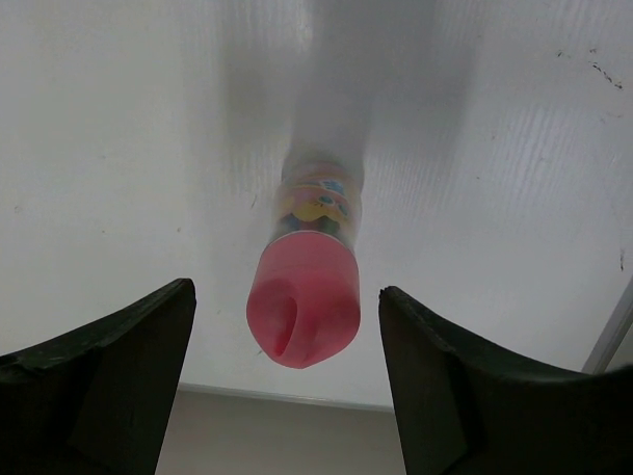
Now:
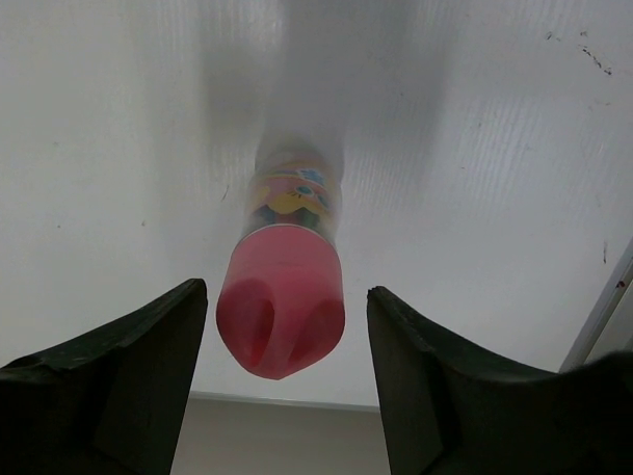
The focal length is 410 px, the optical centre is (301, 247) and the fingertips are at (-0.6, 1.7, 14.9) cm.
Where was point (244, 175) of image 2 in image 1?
[271, 185]
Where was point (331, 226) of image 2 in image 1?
[349, 232]
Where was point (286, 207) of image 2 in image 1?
[309, 215]
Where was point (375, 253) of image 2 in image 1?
[395, 259]
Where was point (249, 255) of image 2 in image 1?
[275, 258]
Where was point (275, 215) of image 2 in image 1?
[299, 223]
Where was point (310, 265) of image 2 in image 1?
[330, 267]
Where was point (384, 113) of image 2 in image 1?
[402, 127]
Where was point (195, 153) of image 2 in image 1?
[227, 164]
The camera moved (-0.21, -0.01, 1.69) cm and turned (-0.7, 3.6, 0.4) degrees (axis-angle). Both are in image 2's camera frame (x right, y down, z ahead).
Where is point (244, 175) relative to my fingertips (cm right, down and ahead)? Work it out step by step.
Same point in image 1: (271, 185)
Lens distortion: small
Corrected for the turn = (271, 185) rotated by (0.7, -3.6, -0.4) degrees = (244, 180)
Shift in y = 180 - 175 = 5 px, too small to triangulate
Depth by eye ≈ 23.3 cm
Right of the camera = (x - centre x) * depth / focal length = (244 - 301) * 23.3 / 410 = -3.2 cm
Down from the camera = (y - centre y) * depth / focal length = (175 - 247) * 23.3 / 410 = -4.1 cm
From the fingertips = (right, down, depth) - fingertips = (-3.2, -4.1, 23.3) - (-0.6, 1.7, 14.9) = (-2.6, -5.8, 8.4) cm
If I closed now, would that point be between the fingertips? no
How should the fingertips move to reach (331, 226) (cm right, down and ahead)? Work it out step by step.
Same point in image 1: (349, 232)
Lens distortion: small
Corrected for the turn = (349, 232) rotated by (0.7, -3.6, -0.4) degrees = (323, 227)
Shift in x = 323 - 331 = -8 px, too small to triangulate
Depth by eye ≈ 16.6 cm
Right of the camera = (x - centre x) * depth / focal length = (331 - 301) * 16.6 / 410 = 1.2 cm
Down from the camera = (y - centre y) * depth / focal length = (226 - 247) * 16.6 / 410 = -0.9 cm
From the fingertips = (right, down, depth) - fingertips = (1.2, -0.9, 16.6) - (-0.6, 1.7, 14.9) = (1.8, -2.6, 1.7) cm
If I closed now, would that point be between the fingertips? no
